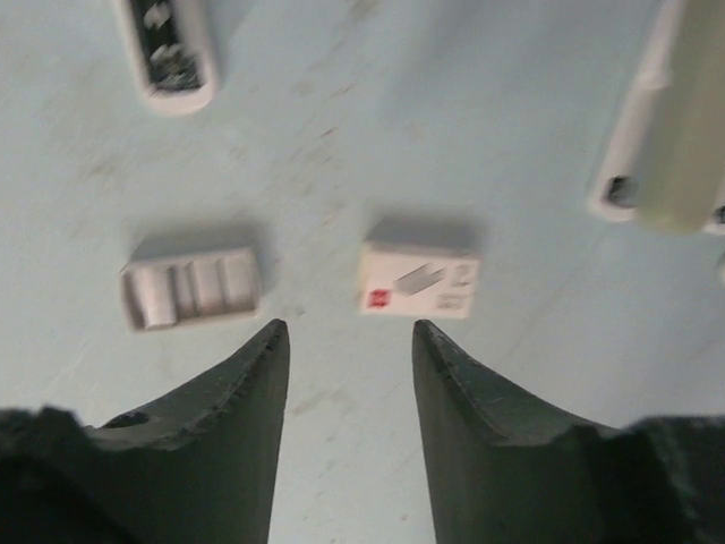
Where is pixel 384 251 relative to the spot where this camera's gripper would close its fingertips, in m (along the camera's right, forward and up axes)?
(0.014, 0.073, 0.028)

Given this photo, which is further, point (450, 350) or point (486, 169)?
point (486, 169)

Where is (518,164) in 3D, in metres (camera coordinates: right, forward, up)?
(0.075, 0.236, 0.052)

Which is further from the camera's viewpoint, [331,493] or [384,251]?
[331,493]

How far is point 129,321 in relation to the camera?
8.24 inches

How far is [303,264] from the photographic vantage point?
0.230 m

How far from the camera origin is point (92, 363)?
0.737 feet

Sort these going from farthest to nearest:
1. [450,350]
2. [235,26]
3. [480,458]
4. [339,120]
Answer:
1. [339,120]
2. [235,26]
3. [450,350]
4. [480,458]

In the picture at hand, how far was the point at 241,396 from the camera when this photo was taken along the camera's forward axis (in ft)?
0.289

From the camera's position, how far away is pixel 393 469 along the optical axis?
283mm

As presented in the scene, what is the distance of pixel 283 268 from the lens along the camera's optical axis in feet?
0.750

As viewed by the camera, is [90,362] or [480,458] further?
[90,362]

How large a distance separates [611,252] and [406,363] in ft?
0.412

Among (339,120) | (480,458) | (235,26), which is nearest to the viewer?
(480,458)

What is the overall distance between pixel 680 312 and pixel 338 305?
204 millimetres

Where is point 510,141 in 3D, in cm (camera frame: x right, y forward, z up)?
(6.9, 23.1, 6.2)

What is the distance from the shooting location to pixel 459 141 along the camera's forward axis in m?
0.226

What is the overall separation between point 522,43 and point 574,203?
83 mm

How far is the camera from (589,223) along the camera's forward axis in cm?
25.5

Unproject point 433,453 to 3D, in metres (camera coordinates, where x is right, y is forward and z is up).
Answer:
(0.016, 0.108, -0.040)

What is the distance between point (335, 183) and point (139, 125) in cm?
8.5

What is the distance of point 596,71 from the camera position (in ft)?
0.751

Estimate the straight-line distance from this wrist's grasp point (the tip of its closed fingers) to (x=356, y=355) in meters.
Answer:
0.106

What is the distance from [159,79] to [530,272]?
0.195m

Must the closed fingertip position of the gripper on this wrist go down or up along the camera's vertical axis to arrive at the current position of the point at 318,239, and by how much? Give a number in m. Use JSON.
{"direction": "up", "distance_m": 0.033}

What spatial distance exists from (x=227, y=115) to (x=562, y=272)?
0.608ft

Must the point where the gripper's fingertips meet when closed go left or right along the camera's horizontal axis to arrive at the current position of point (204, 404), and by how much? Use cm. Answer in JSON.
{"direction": "left", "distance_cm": 2.3}
